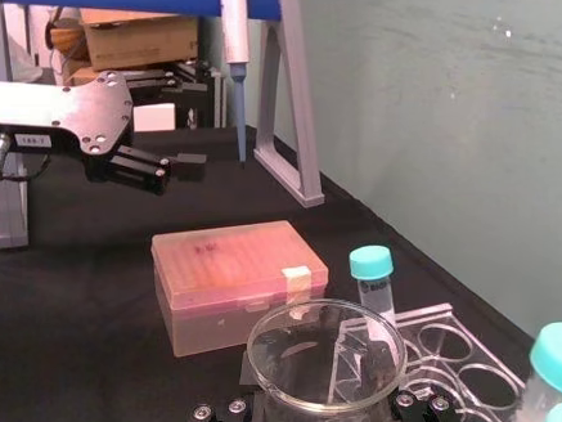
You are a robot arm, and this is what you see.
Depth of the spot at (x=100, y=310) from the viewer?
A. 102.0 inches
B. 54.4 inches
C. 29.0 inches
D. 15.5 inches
D
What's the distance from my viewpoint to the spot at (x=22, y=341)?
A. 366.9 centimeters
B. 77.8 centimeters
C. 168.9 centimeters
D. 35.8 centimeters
D
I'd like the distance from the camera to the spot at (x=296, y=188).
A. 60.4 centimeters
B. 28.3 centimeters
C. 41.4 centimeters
A
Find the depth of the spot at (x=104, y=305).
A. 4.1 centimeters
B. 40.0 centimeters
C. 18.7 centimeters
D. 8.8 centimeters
B
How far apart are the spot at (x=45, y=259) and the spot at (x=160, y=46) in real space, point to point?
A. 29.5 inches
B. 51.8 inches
B
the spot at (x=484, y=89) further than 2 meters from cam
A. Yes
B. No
B
